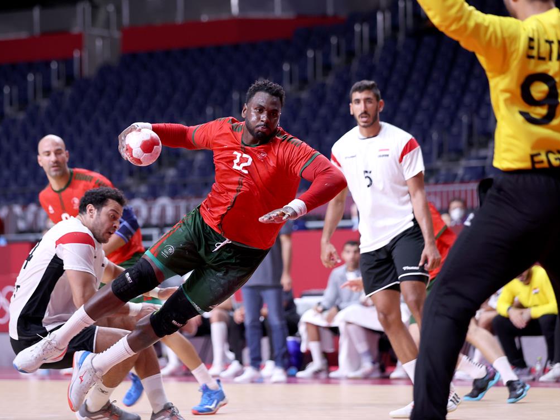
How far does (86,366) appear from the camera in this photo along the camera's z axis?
986cm

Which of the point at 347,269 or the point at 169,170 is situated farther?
the point at 169,170

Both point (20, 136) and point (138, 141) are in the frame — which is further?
point (20, 136)

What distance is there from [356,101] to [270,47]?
33091 mm

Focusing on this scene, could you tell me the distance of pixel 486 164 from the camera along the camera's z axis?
1158 inches

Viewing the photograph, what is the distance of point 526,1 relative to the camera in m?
6.75

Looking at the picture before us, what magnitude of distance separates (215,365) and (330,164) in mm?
10961

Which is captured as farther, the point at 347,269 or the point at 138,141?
the point at 347,269

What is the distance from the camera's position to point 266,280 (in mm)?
18813

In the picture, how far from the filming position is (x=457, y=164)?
30.4 m

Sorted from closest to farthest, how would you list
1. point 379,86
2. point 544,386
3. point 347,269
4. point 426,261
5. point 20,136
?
point 426,261 → point 544,386 → point 347,269 → point 379,86 → point 20,136

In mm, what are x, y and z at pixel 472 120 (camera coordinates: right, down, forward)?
(4012, -1870, 32841)

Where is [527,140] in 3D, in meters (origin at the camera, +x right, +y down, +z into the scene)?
(1.01, -0.28, 6.42)

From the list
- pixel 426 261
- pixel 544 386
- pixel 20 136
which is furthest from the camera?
pixel 20 136

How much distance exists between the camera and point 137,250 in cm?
1402

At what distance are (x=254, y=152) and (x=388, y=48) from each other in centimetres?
3090

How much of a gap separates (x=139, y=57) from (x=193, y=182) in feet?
52.1

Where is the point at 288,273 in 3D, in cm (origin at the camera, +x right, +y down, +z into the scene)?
(10, 78, 1952)

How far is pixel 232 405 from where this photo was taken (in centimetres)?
1348

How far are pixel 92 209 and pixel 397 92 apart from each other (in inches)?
1058

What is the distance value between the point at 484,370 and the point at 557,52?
23.8 feet

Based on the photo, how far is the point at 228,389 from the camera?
16344 millimetres

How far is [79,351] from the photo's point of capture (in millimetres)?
10360
